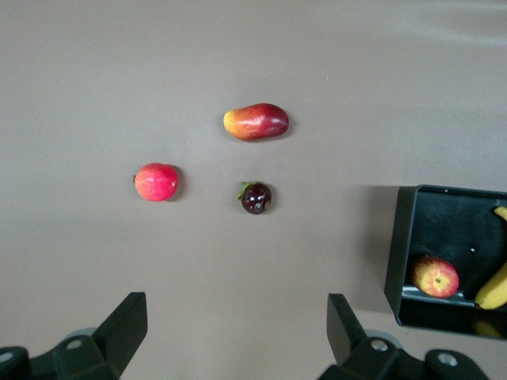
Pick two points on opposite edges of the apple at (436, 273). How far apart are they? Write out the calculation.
True size: about 6.5 cm
Edge pixels: (427, 294), (443, 261)
Apparent size = sqrt((443 - 427)^2 + (294 - 261)^2) = 37 px
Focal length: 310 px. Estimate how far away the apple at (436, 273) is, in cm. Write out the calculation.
Distance from the camera = focal length * true size / apparent size = 310 * 6.5 / 37 = 54.5 cm
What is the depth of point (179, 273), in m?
0.654
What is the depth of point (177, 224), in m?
0.644
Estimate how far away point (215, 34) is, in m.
0.600
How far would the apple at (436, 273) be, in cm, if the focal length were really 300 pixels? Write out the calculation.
Distance from the camera = focal length * true size / apparent size = 300 * 6.5 / 37 = 52.7 cm
